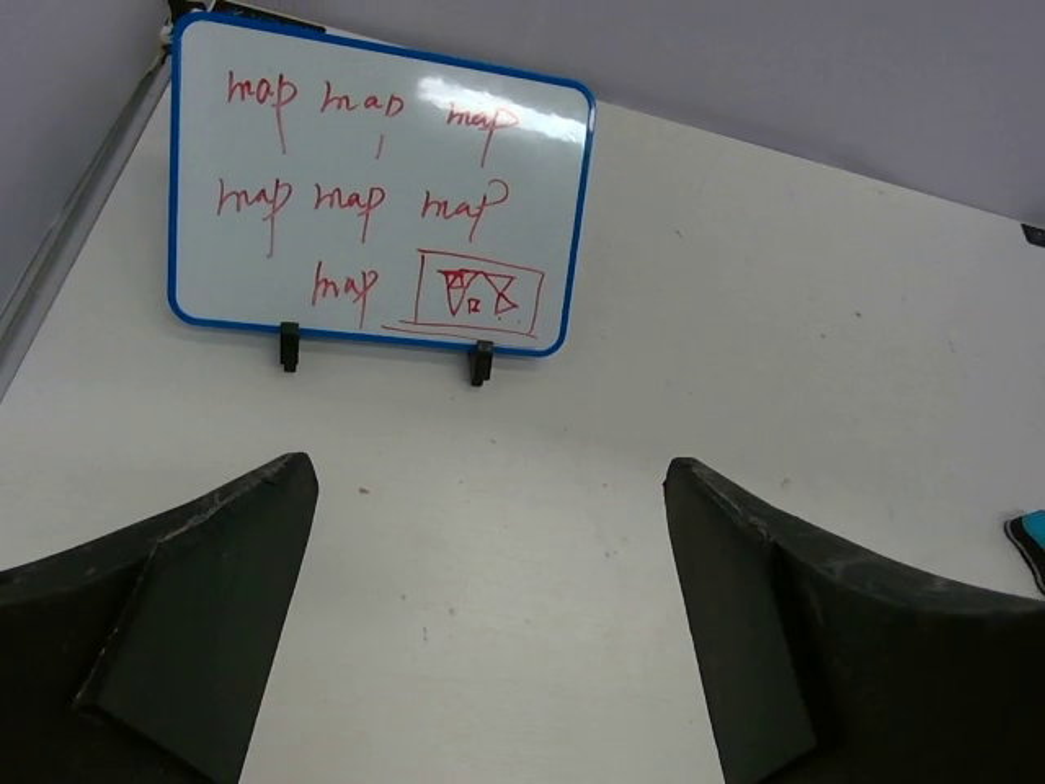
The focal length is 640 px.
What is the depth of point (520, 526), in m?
0.48
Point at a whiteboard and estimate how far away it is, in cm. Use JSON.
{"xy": [371, 191], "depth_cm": 46.7}
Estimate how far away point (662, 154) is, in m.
0.70
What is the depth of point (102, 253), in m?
0.49
